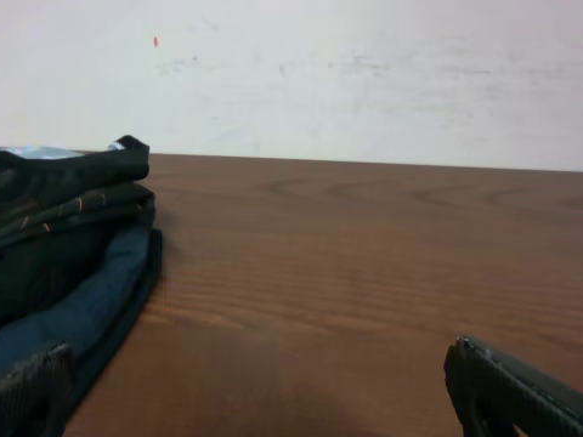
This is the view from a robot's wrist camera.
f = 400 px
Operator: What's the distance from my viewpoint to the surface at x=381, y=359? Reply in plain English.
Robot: Maybe 11.9 inches.
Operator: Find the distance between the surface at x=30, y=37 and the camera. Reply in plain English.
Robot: 21.2 inches or so.
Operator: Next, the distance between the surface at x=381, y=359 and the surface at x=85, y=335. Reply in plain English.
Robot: Looks like 8.3 inches.
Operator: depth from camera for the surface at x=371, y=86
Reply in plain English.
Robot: Estimated at 22.3 inches.
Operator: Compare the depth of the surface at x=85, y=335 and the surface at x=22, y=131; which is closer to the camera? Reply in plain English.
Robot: I'd say the surface at x=85, y=335.
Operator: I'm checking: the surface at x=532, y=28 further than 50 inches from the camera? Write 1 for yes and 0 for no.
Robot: 0
